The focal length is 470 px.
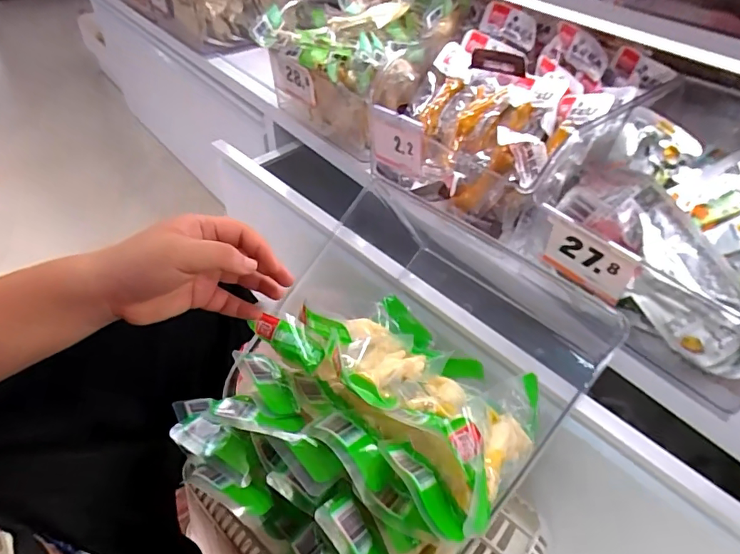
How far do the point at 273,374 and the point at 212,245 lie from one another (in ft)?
0.480

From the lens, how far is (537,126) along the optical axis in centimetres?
50.3

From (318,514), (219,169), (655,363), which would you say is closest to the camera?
(318,514)

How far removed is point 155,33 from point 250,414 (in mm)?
1028

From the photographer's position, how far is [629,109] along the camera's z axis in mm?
472

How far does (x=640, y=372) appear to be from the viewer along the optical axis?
0.434 m

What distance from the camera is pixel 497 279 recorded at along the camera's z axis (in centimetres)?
52.5

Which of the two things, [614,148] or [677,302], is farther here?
[614,148]

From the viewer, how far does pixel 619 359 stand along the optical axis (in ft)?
1.434

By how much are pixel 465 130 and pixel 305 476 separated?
409mm

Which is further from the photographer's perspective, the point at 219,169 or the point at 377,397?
the point at 219,169

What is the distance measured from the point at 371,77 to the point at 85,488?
51.9 centimetres

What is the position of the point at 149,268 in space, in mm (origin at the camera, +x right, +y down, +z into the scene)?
(-142, -6, 304)

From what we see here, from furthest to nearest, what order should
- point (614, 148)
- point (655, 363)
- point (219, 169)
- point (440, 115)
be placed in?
point (219, 169) → point (440, 115) → point (614, 148) → point (655, 363)

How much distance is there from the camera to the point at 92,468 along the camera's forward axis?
38.3cm

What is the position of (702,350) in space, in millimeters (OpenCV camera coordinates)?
(279, 62, 394)

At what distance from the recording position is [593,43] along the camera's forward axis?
53.0 centimetres

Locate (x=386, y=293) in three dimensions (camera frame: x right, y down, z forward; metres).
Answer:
(0.020, 0.020, 0.564)

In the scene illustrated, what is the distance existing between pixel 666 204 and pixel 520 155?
155mm

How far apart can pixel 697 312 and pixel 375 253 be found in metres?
0.335

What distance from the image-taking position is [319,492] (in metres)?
0.338

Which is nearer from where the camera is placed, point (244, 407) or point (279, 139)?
point (244, 407)

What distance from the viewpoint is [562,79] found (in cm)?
50.3
